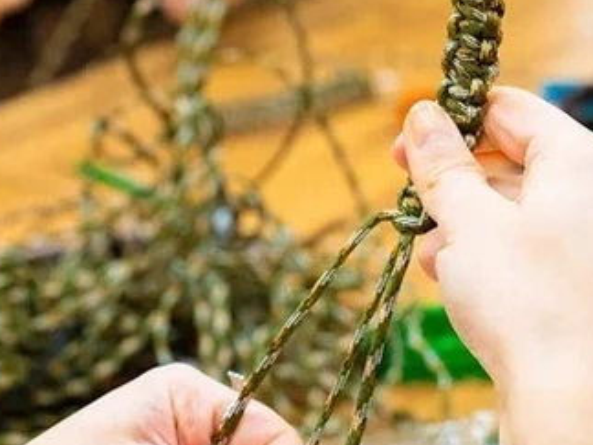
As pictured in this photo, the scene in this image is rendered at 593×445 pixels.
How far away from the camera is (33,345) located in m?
0.90

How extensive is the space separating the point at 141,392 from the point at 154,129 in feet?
1.73

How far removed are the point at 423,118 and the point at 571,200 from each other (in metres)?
0.06

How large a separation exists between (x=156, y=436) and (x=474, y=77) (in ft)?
0.57

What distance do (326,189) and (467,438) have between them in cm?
27

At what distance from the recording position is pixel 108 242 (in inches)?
37.6

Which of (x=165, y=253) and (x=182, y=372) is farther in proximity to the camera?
(x=165, y=253)

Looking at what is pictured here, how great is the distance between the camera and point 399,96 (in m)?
1.21

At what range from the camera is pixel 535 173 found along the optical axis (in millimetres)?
601

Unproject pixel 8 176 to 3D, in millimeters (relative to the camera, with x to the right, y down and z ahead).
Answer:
(-177, -28, 1147)

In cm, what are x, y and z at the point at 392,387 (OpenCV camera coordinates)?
(5, 8, 90)

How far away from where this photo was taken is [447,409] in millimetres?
883

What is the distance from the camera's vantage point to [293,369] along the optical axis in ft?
2.89

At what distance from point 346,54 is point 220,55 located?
0.90 feet

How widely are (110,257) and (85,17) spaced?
0.51m

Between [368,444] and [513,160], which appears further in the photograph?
[368,444]

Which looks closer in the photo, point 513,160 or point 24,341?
point 513,160

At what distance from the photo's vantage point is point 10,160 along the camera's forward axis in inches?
46.1

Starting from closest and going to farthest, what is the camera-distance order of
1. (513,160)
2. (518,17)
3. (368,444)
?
(513,160)
(368,444)
(518,17)

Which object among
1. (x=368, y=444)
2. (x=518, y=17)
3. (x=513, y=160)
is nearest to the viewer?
(x=513, y=160)

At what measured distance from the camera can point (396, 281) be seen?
615mm

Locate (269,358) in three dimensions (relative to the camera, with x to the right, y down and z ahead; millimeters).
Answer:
(-9, 44, 605)

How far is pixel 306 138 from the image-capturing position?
1164mm
